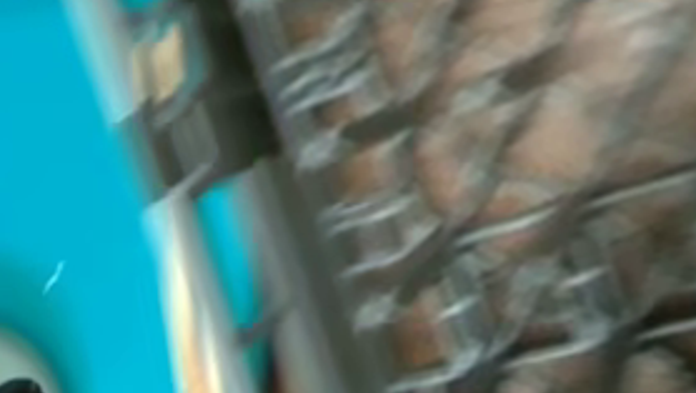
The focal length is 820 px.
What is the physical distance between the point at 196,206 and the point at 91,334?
18.4cm

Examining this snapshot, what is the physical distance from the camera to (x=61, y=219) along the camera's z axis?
423 millimetres

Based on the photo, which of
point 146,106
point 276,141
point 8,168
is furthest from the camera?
point 8,168

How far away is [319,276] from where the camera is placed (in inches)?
13.23

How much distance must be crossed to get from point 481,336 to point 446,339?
0.60 inches

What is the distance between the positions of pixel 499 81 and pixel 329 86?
0.07 meters

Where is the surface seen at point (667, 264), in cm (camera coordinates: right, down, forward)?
(11.9, 2.5, 29.8)

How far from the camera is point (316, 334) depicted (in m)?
0.33

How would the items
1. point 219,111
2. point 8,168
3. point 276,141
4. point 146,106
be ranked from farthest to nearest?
point 8,168
point 276,141
point 219,111
point 146,106

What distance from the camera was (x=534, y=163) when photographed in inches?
12.23

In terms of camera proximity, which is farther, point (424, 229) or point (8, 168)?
point (8, 168)

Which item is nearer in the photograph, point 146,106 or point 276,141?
point 146,106

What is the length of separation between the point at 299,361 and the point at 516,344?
88mm

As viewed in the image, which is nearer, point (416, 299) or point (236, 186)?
point (236, 186)

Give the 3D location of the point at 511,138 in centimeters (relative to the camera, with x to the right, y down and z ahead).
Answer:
(6.4, -2.3, 31.3)

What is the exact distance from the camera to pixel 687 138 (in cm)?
28.5

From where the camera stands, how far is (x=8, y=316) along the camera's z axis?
0.45 metres

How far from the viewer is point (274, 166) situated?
319 millimetres

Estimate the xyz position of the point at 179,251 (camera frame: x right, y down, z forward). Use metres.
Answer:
(-0.055, 0.018, 0.273)

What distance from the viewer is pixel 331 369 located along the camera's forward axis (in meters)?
0.33

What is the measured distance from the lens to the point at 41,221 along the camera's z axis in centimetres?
42.9

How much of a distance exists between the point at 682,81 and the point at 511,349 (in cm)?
12.6

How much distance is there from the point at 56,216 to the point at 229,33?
16.9 centimetres
